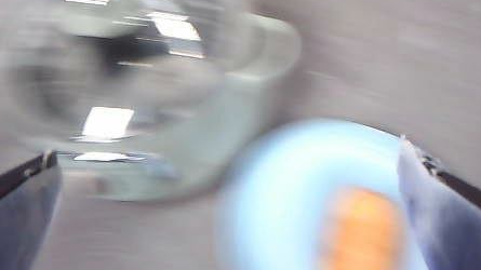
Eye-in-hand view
How far does the arm still need to advance before the fingertips are even with the steamer @ x=129, y=62, in centimeters?
About 40.0 centimeters.

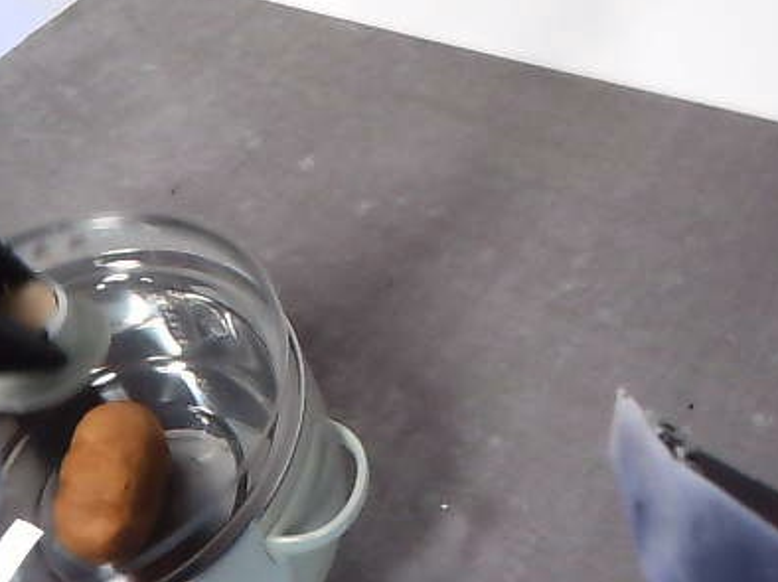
How far does the arm still need to advance before the fingertips are even with the lifted lid @ x=162, y=330, in centimeters?
About 37.8 centimeters.

